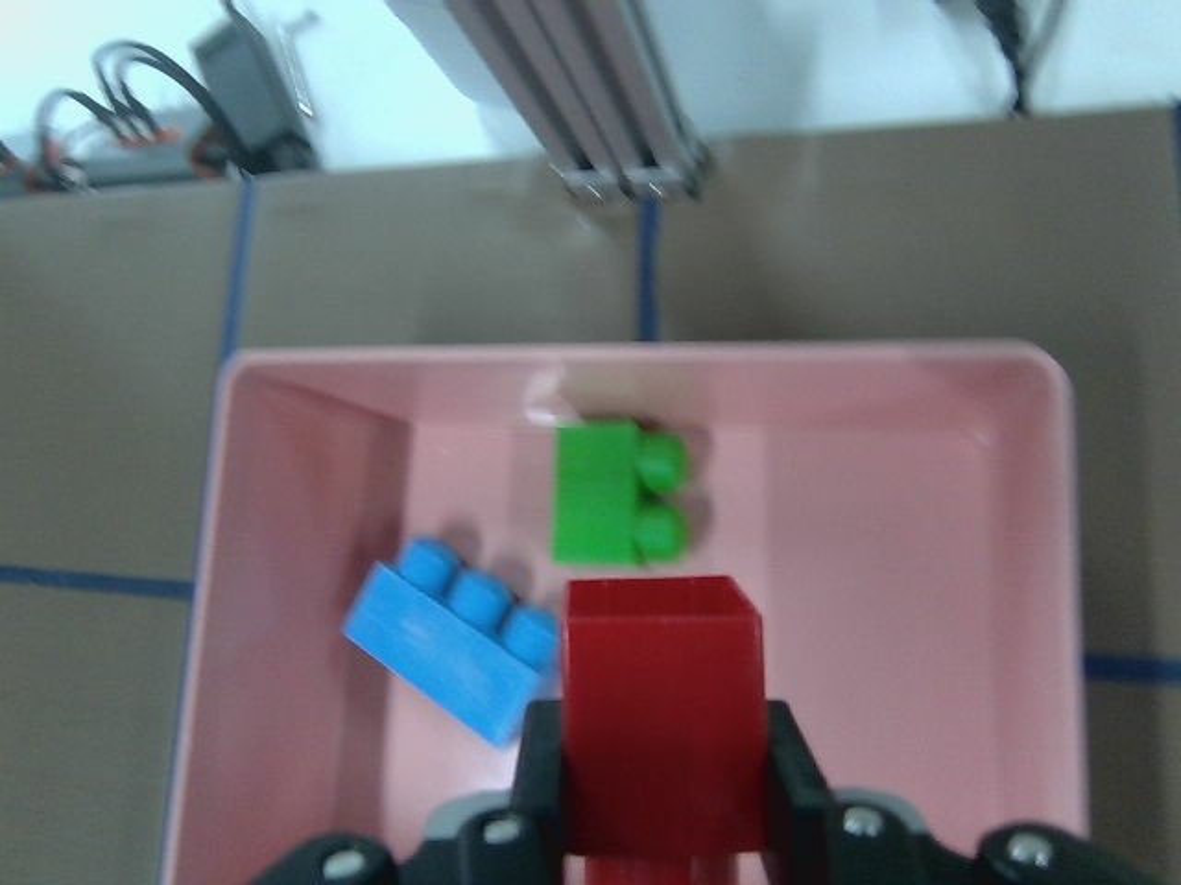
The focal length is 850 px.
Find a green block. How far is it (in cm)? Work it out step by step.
Pixel: (613, 520)
Opposite edges: (620, 423), (620, 563)
Size in the image = 563 - 423 = 140 px
True size: about 6.3 cm
Distance = focal length * true size / size in the image = 850 * 6.3 / 140 = 38.2 cm
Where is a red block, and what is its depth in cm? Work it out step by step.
Pixel: (661, 673)
Opposite edges: (563, 718), (766, 718)
Size in the image = 766 - 563 = 203 px
True size: about 3.2 cm
Distance = focal length * true size / size in the image = 850 * 3.2 / 203 = 13.4 cm
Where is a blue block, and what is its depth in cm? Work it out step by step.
Pixel: (477, 653)
Opposite edges: (367, 577), (540, 690)
Size in the image = sqrt((540 - 367)^2 + (690 - 577)^2) = 207 px
True size: about 9.9 cm
Distance = focal length * true size / size in the image = 850 * 9.9 / 207 = 40.7 cm
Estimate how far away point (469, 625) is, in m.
0.39
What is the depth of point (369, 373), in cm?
36.4
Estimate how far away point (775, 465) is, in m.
0.39
